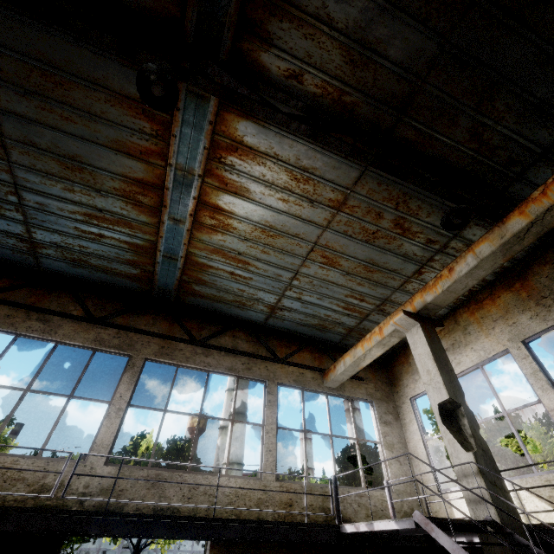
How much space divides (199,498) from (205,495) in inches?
5.6

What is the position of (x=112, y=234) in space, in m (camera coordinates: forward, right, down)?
(7.45, -4.43, -1.15)

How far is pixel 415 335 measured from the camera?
6.43m

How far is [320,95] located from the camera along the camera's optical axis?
5086 millimetres

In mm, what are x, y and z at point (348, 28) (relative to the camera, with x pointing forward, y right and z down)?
(4426, 1141, -3976)

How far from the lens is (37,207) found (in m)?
6.85

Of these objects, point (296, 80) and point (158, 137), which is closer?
point (296, 80)

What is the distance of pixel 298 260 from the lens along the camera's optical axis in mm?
7953

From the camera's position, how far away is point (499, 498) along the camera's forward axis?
424 centimetres

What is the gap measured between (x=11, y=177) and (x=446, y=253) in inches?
427

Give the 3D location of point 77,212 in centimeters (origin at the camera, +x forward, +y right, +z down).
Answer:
(696, -501, -162)

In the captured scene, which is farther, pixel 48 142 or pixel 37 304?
pixel 37 304

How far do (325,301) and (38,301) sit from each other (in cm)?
848

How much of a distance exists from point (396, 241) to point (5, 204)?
388 inches

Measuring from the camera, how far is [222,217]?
7.03 metres

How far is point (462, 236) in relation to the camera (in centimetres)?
714

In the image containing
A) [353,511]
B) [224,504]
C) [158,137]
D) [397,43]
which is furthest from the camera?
[353,511]

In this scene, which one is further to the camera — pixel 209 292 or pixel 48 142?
pixel 209 292

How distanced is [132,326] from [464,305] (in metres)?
10.4

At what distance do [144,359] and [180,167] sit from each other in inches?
213

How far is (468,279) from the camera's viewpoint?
5762mm

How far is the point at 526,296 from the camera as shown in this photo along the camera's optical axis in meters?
7.20

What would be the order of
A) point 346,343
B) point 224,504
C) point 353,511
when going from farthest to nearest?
point 346,343
point 353,511
point 224,504
